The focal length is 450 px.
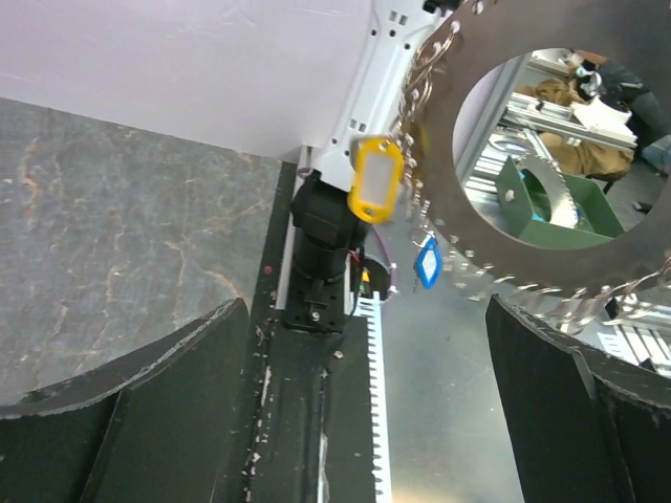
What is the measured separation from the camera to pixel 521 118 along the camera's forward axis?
1187 millimetres

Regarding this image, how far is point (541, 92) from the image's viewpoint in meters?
1.40

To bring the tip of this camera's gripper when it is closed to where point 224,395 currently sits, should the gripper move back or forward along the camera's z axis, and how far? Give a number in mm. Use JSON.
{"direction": "back", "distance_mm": 24}

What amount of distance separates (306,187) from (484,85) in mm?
420

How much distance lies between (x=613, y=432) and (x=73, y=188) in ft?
2.20

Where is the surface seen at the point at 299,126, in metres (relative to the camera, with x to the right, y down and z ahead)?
(-0.060, -0.215, 0.783)

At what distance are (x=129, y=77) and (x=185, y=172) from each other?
191 mm

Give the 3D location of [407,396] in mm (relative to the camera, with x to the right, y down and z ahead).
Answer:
(79, 159, 491)

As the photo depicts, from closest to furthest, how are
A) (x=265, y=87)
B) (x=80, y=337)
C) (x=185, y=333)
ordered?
(x=185, y=333)
(x=80, y=337)
(x=265, y=87)

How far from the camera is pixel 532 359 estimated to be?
0.10m

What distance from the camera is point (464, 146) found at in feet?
2.62

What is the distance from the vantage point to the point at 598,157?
1.32m

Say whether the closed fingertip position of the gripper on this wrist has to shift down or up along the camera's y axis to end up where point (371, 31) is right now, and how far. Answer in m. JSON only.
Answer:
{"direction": "up", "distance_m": 0.227}

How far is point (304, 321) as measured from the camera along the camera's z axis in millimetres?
524

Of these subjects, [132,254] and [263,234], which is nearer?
[132,254]

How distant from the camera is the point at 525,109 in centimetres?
122.9

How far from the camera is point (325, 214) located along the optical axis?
19.05 inches

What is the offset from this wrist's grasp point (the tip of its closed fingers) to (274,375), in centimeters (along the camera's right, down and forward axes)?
(-7.3, 11.0, 32.7)

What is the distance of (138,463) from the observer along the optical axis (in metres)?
0.08

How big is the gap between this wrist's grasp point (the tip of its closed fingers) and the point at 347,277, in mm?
453

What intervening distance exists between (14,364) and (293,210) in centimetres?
29.2

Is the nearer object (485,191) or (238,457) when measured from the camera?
(238,457)

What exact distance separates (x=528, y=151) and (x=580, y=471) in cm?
109.2

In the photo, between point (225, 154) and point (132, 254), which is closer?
point (132, 254)

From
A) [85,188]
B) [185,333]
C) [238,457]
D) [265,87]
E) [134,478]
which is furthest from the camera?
[265,87]

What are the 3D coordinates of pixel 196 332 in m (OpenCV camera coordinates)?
(-0.033, 0.020, 0.112)

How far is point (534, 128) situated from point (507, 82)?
571 millimetres
